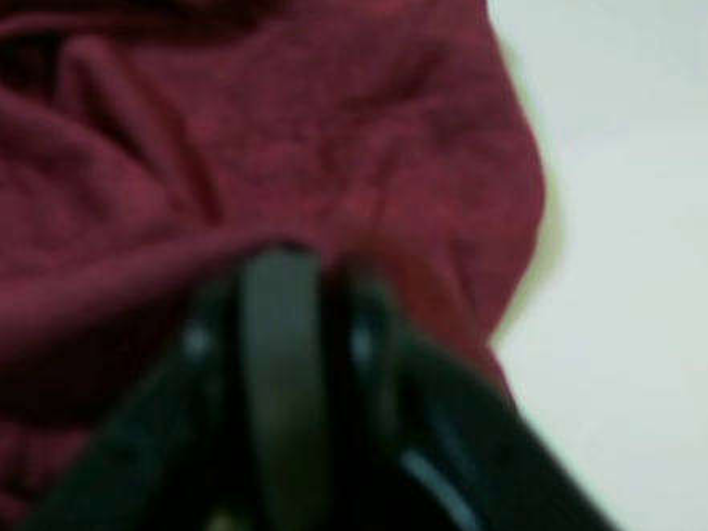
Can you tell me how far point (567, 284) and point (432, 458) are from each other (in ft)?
0.497

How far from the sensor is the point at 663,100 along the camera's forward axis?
0.859 ft

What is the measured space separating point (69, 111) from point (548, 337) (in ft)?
0.442

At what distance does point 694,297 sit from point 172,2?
0.156m

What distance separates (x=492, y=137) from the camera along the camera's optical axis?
22.8 centimetres

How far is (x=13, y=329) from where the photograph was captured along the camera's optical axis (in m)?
0.169

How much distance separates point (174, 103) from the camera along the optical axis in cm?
23.4

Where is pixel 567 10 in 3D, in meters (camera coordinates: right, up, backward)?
(0.064, 0.075, -0.280)

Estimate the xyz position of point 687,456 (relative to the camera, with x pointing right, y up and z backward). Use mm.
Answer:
(79, -46, -207)

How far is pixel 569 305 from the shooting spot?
0.744ft

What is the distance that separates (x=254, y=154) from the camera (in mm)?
228

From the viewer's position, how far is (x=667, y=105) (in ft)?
0.855

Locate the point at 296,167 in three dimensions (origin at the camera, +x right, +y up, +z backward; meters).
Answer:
(-0.015, 0.024, -0.227)

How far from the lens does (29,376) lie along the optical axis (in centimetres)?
17.2

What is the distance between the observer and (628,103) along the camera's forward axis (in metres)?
0.261

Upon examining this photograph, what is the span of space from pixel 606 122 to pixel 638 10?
0.045 meters
